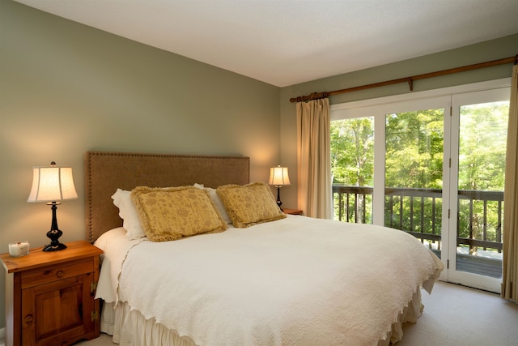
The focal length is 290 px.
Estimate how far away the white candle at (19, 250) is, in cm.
198.2
